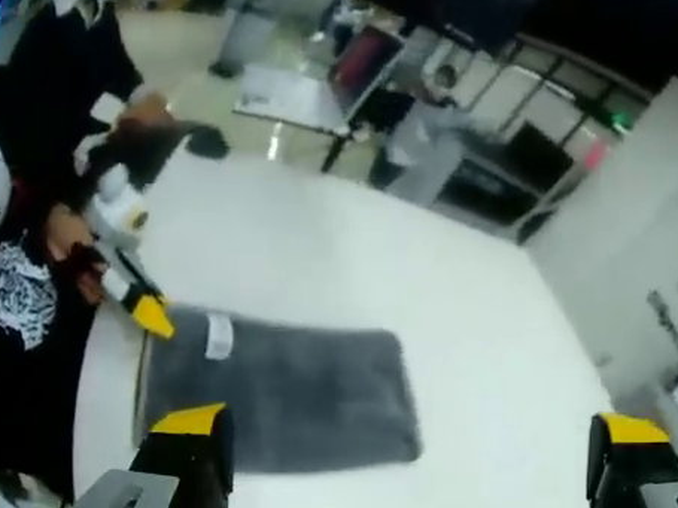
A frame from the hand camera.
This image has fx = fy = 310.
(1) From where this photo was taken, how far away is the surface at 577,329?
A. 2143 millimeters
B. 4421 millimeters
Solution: A
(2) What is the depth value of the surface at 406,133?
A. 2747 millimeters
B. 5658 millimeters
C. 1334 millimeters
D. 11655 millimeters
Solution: A
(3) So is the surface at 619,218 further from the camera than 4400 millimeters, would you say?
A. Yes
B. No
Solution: B
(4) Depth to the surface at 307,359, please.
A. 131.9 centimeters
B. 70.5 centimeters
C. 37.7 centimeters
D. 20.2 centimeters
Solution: C
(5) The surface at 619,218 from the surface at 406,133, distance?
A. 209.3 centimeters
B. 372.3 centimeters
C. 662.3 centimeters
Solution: A
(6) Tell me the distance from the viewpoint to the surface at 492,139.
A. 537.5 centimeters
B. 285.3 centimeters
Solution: B
